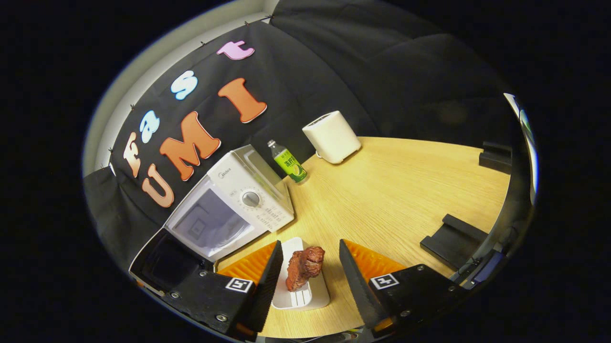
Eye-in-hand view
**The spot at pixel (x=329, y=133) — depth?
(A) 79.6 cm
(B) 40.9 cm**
B

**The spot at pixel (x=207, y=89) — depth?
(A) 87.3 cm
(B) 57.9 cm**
B

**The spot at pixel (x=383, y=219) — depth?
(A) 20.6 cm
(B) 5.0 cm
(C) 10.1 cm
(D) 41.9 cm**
A

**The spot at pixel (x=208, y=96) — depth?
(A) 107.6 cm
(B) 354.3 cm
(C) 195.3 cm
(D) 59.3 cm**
D

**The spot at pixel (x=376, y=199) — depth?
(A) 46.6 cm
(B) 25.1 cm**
B

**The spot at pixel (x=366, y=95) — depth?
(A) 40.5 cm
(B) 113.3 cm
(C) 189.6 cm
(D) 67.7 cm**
D

